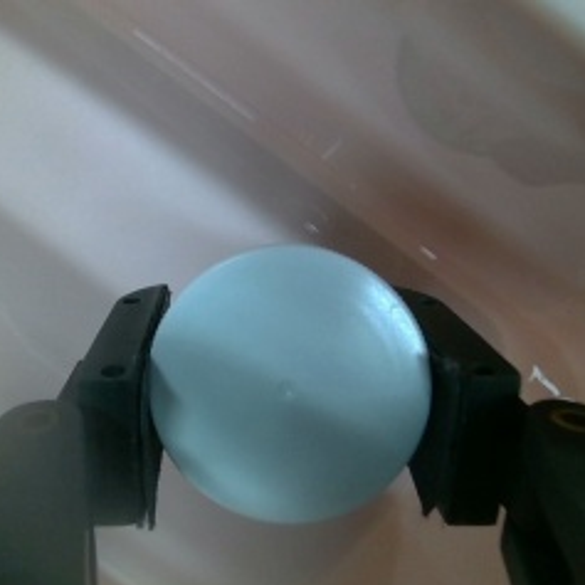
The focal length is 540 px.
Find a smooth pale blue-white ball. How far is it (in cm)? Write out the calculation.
Position in the image: (290, 356)
Edges: (274, 247), (305, 522)
Size in pixels = sqrt((305 - 274)^2 + (522 - 247)^2) = 277 px
True size ≈ 4.1 cm
Depth = focal length * true size / size in pixels = 540 * 4.1 / 277 = 8.0 cm
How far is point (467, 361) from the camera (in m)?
0.08
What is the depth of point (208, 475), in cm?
7.9
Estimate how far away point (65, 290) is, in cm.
16.5
